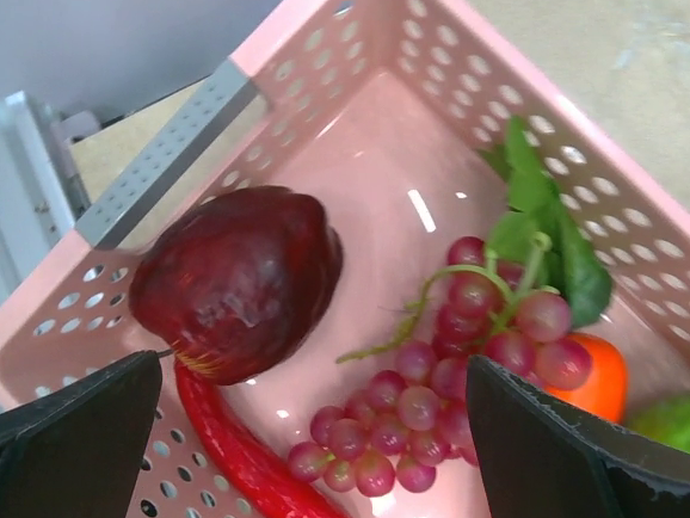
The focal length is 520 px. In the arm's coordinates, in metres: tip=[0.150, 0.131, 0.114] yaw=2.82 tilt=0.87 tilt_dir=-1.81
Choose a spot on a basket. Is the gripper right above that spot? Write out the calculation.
Basket: at (390, 81)
Spot straight below the gripper: (340, 335)
Offset right in the image: about 0.024 m
Offset up in the image: about 0.123 m
Image right, in the arm's axes = (cos(yaw), sin(yaw)) = (cos(2.82), sin(2.82)) = (-0.949, 0.316)
Image up, in the arm's axes = (-sin(yaw), cos(yaw)) = (-0.316, -0.949)
Move = offset right * image right + offset up * image up = 0.024 * (-0.949, 0.316) + 0.123 * (-0.316, -0.949) = (-0.062, -0.109) m
Target = tip + move = (0.150, 0.131) + (-0.062, -0.109) = (0.088, 0.022) m
Distance to move = sqrt((-0.062)^2 + (-0.109)^2) = 0.125 m
Lined up (within 0.02 m)? 0.125 >= 0.02, so no
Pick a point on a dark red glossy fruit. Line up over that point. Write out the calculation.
Dark red glossy fruit: at (235, 277)
Spot straight below the gripper: (340, 335)
Offset right in the image: about -0.032 m
Offset up in the image: about 0.026 m
Image right, in the arm's axes = (cos(yaw), sin(yaw)) = (cos(2.82), sin(2.82)) = (-0.949, 0.316)
Image up, in the arm's axes = (-sin(yaw), cos(yaw)) = (-0.316, -0.949)
Move = offset right * image right + offset up * image up = -0.032 * (-0.949, 0.316) + 0.026 * (-0.316, -0.949) = (0.022, -0.035) m
Target = tip + move = (0.150, 0.131) + (0.022, -0.035) = (0.172, 0.096) m
Distance to move = sqrt(0.022^2 + (-0.035)^2) = 0.041 m
Lined up to begin with (within 0.02 m)? 0.041 >= 0.02, so no
